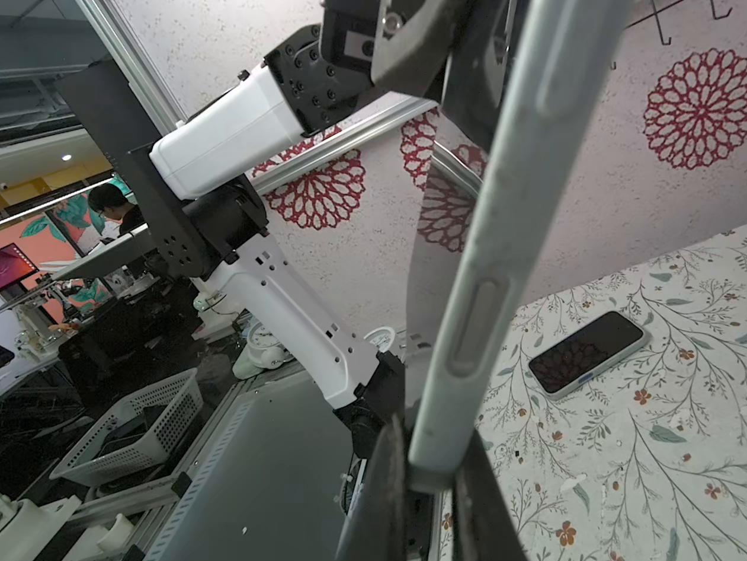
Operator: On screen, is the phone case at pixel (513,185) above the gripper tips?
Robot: yes
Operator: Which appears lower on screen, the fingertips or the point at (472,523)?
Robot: the point at (472,523)
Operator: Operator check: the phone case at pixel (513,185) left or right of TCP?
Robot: right
